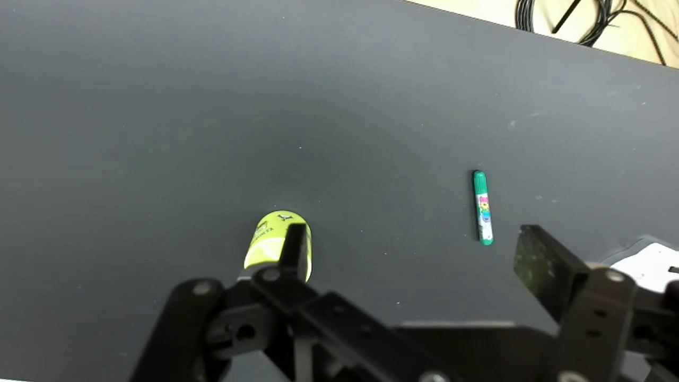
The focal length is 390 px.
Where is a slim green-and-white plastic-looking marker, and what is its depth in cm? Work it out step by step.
Pixel: (484, 212)
Endpoints: (478, 170), (486, 245)
Apparent span = √((486 - 478)² + (245 - 170)²) = 75 px
Actual span ≈ 12.0 cm
Distance from the camera = focal length · actual span / apparent span = 390 · 12.0 / 75 = 62.4 cm
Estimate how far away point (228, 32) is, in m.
0.497
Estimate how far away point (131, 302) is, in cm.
61.7
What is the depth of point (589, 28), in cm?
123.3
